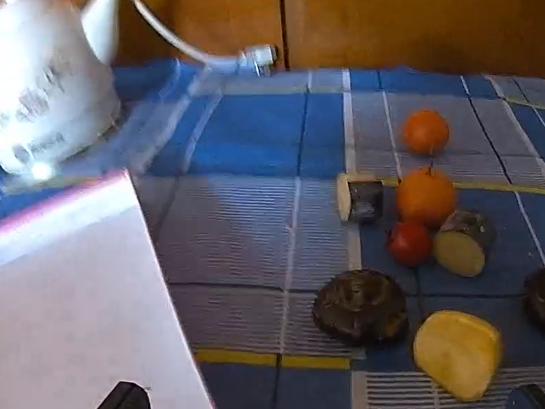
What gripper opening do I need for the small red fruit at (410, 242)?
2.7 centimeters.

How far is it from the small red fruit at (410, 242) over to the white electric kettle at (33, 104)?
32.8 centimeters.

